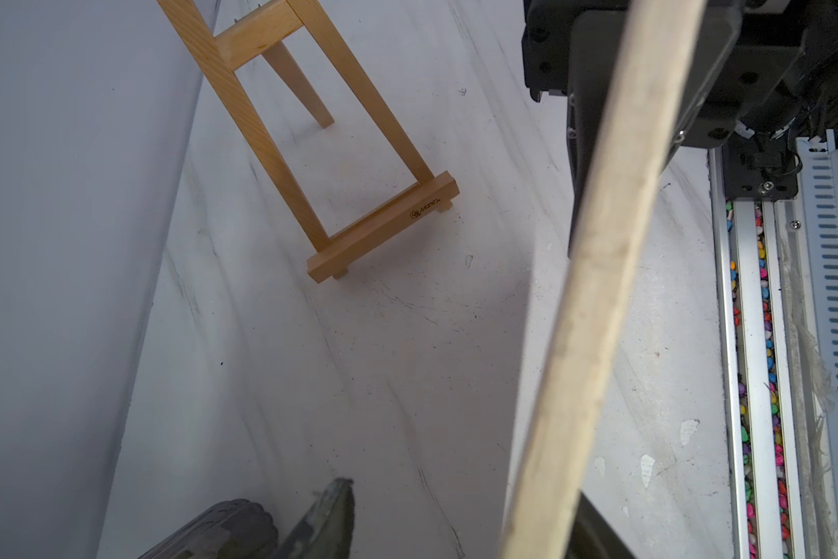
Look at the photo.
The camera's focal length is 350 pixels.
[request] Before approaching the easel at (257, 35), how far must I move horizontally and vertically to be lined up (m)? Tell me briefly.
[reply] Correction is 0.151 m to the left and 0.138 m up.
[request] How far should I advance the hand so its fingertips are level with the easel at (257, 35) (m)? Tell me briefly.
[reply] 0.256 m.
